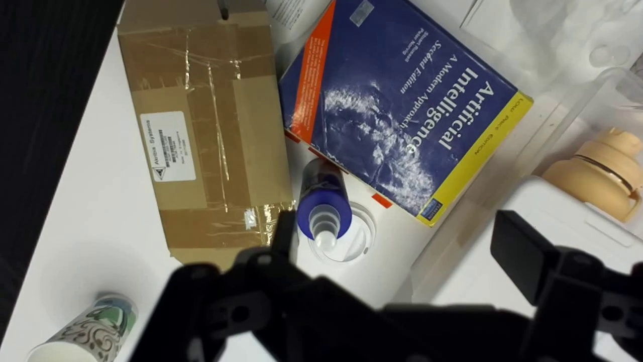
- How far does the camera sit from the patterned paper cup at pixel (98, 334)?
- 41.9 cm
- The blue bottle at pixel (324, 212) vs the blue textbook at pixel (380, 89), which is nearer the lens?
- the blue bottle
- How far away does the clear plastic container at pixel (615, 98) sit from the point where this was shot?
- 44.0 cm
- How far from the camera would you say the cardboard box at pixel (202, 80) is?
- 37.6 cm
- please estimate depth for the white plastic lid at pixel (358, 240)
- 47.3 cm
